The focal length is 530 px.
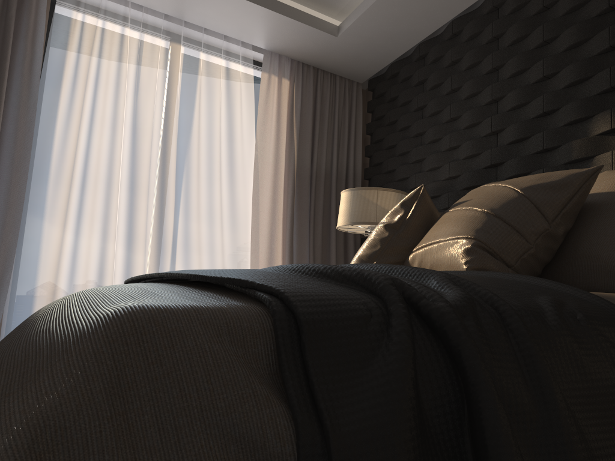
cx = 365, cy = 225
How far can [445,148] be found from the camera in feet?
11.5

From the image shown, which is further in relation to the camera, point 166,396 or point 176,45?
point 176,45

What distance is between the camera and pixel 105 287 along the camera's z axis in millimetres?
978

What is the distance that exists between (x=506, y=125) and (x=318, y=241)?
1.85 m

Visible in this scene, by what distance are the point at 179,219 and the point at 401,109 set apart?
185 cm

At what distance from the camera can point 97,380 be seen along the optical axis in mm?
431

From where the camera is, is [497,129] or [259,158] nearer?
[497,129]

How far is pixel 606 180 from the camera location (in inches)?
65.9

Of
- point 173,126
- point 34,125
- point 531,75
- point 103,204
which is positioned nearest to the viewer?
point 531,75

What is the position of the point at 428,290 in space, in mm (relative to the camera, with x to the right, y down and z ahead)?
(76, 79, 640)

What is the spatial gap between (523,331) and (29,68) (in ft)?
11.5

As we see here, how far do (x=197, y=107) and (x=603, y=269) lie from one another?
312 centimetres

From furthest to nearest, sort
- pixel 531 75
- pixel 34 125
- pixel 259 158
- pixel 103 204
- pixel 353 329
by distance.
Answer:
pixel 259 158 → pixel 103 204 → pixel 34 125 → pixel 531 75 → pixel 353 329

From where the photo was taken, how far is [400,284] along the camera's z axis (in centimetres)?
63

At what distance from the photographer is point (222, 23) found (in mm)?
3792

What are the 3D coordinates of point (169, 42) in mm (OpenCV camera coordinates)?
(-1384, -1290, 3736)

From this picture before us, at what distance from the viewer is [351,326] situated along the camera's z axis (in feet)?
1.82

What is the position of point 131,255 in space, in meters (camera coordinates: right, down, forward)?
(-1.52, 0.20, 3.44)

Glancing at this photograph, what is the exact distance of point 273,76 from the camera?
4.18 meters

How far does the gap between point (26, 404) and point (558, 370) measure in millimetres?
562

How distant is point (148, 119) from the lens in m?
3.56

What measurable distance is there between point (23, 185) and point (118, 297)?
9.64 ft

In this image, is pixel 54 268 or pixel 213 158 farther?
pixel 213 158
